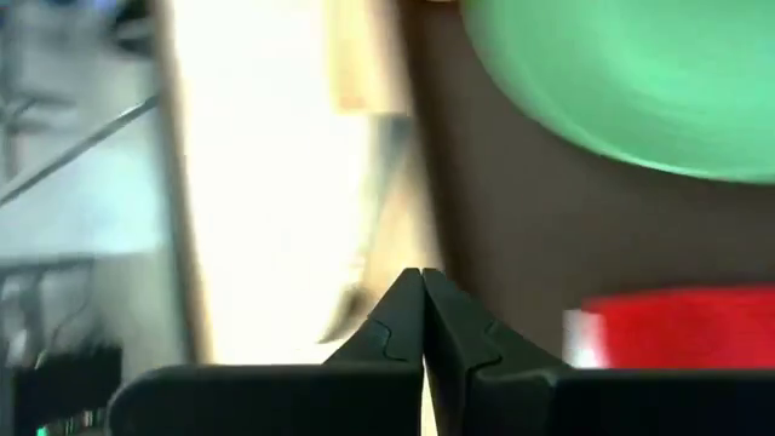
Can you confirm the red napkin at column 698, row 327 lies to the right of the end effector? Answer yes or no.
Yes
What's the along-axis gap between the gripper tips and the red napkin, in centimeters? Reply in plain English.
7.0 cm along the approach axis.
